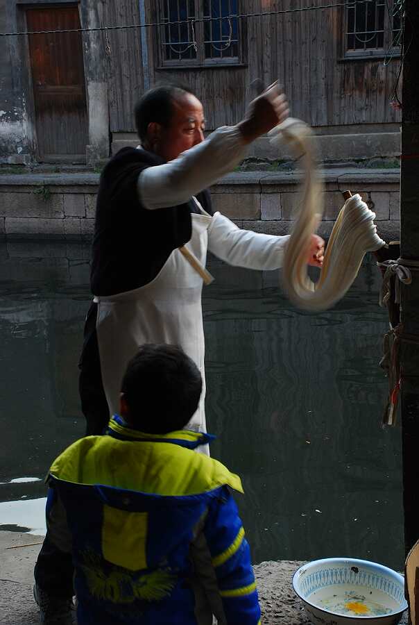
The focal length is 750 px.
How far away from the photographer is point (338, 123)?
1181 centimetres

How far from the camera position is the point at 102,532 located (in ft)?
5.22

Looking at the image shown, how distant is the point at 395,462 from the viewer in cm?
420

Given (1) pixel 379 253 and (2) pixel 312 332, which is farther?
(2) pixel 312 332

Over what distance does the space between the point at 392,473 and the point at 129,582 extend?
2.74 meters

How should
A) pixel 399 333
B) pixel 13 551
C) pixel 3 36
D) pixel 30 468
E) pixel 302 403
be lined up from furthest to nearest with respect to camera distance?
pixel 3 36 → pixel 302 403 → pixel 30 468 → pixel 13 551 → pixel 399 333

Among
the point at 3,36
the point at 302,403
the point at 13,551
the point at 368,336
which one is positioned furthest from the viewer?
the point at 3,36

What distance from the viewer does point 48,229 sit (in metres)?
11.9

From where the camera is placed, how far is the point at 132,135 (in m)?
12.5

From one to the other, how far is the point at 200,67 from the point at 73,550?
11182mm

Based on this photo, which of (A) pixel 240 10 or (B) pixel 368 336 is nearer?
(B) pixel 368 336

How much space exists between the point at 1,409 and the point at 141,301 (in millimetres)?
3366

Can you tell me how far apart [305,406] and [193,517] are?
356 cm

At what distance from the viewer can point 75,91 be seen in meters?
13.1

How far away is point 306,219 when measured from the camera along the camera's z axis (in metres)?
2.27

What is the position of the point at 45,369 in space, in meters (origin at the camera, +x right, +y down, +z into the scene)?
(-1.33, 0.46, 6.12)

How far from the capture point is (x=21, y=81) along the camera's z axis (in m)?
12.9

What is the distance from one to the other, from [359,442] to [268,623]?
2288 mm

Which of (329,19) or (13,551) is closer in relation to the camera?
(13,551)

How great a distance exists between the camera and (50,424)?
193 inches

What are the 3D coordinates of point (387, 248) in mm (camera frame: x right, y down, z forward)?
(531, -189, 2246)

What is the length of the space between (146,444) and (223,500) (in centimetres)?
20

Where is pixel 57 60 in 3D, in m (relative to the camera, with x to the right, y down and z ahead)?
(-2.61, -4.34, 12.95)
